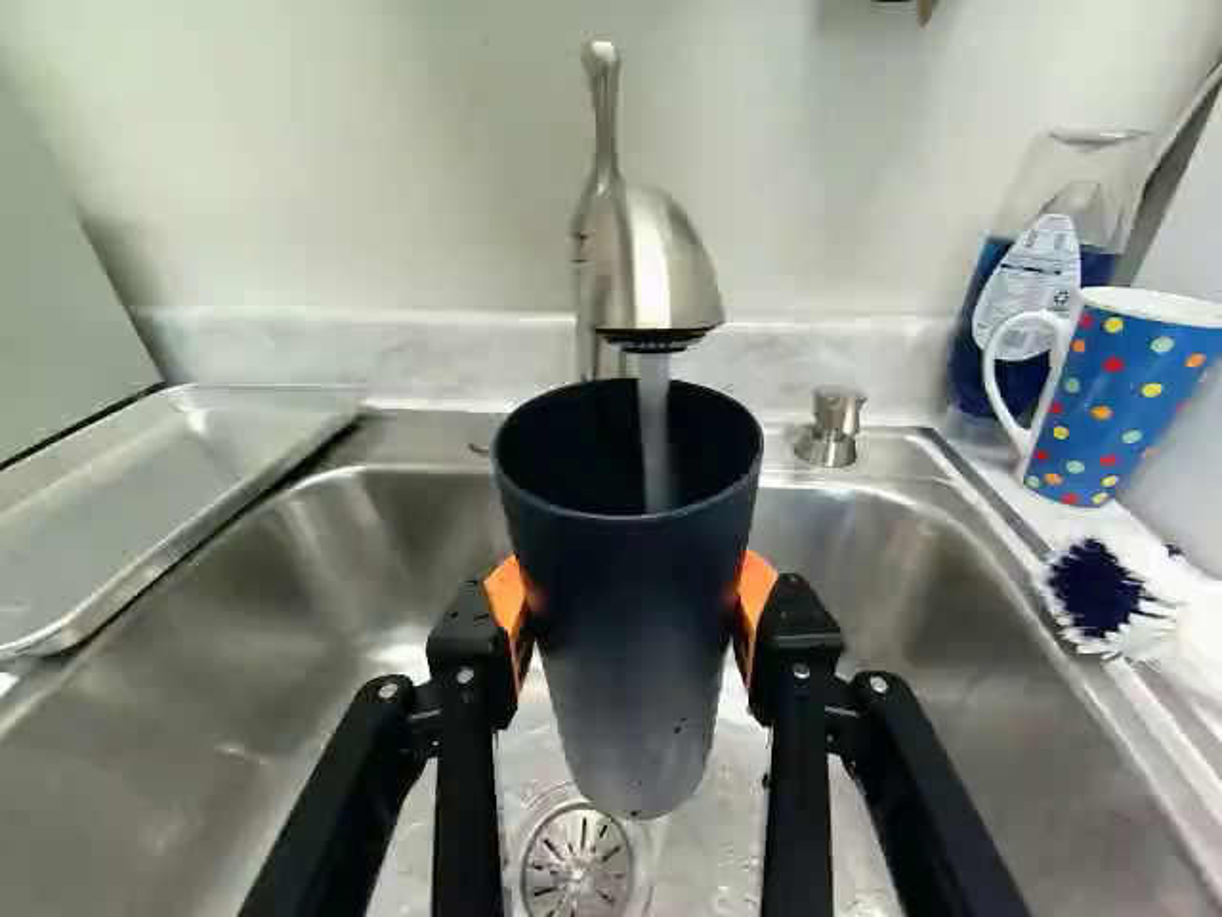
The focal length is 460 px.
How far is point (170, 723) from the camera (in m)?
0.283
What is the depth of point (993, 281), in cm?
36.3
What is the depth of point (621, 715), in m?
0.144
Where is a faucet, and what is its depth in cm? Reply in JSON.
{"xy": [646, 297], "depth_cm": 15.2}
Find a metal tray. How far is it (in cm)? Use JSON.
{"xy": [104, 507], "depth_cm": 35.3}
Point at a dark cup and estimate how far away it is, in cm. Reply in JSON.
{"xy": [634, 591], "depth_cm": 10.9}
